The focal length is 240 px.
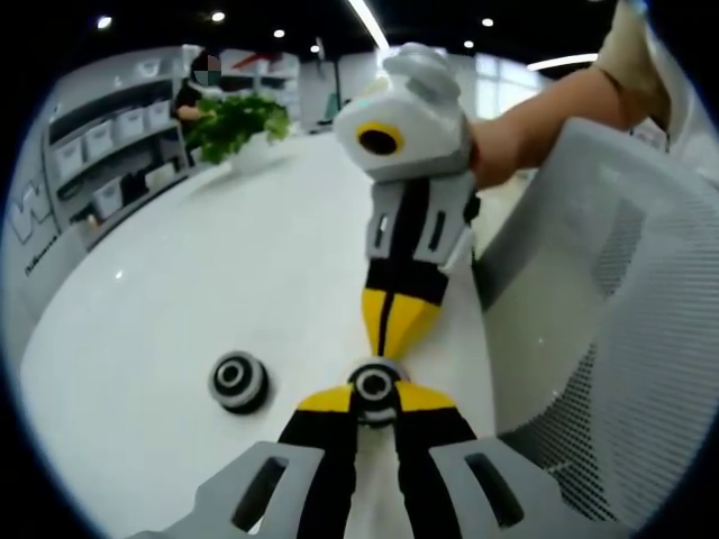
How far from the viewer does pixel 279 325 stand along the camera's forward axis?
0.607ft

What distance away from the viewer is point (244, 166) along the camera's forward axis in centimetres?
64.4

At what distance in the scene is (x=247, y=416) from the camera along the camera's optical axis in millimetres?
123

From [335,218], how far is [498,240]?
0.21 m

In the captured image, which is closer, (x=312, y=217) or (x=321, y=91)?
(x=312, y=217)

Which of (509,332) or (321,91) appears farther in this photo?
(321,91)

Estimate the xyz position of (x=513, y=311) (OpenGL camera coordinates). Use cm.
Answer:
(13.2, -3.2, -18.6)

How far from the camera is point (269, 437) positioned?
0.373 ft

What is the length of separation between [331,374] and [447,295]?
0.12 m

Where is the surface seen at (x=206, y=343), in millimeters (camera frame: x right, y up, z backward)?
(-142, -59, -169)

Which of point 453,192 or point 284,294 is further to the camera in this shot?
point 284,294

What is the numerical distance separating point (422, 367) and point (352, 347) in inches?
2.06

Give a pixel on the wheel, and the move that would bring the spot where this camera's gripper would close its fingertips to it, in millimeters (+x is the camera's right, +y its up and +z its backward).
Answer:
[374, 384], offset (0, -4, -12)

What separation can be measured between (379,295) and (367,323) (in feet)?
0.07

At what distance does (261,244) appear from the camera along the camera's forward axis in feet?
0.95

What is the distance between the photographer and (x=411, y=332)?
0.450ft

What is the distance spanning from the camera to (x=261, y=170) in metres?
0.67

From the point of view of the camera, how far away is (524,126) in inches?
6.62
